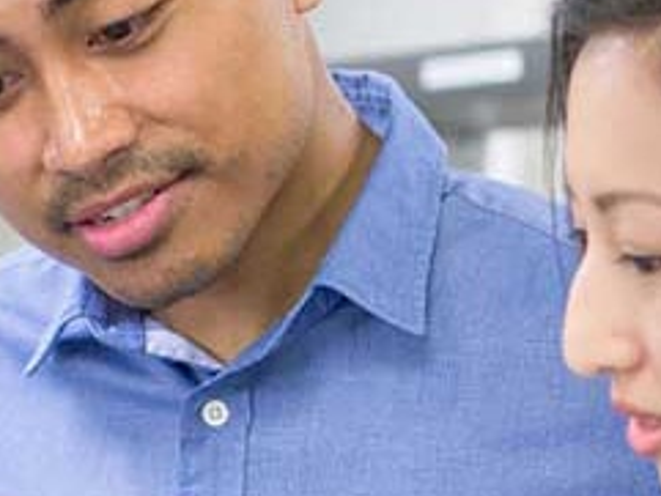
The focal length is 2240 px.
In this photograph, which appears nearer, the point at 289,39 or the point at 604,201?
the point at 604,201

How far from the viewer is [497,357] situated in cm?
124

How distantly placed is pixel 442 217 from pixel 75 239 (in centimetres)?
23

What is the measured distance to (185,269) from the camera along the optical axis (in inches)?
45.8

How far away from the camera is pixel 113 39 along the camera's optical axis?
1134mm

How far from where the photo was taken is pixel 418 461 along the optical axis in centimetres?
123

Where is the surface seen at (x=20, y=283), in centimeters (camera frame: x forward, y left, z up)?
(140, 19, -2)

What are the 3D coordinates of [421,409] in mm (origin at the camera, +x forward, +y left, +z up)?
(1239, -50, -90)

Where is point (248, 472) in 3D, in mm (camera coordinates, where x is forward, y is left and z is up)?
(1241, 45, -124)

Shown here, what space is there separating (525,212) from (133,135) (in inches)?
10.6

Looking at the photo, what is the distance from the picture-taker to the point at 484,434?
123cm

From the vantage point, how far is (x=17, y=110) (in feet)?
3.80

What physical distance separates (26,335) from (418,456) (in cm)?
28

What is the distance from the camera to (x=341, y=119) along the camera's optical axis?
1.30 metres

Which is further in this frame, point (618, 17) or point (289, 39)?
point (289, 39)

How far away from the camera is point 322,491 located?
48.5 inches

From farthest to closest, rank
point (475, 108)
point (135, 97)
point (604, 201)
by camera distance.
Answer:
point (475, 108)
point (135, 97)
point (604, 201)

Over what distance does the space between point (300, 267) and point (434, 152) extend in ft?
0.36

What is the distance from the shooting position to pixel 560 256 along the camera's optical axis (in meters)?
1.26

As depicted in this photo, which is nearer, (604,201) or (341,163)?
(604,201)

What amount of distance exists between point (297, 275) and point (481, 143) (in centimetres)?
87

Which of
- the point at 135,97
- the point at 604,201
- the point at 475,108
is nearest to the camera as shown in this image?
the point at 604,201

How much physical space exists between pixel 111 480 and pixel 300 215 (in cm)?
19
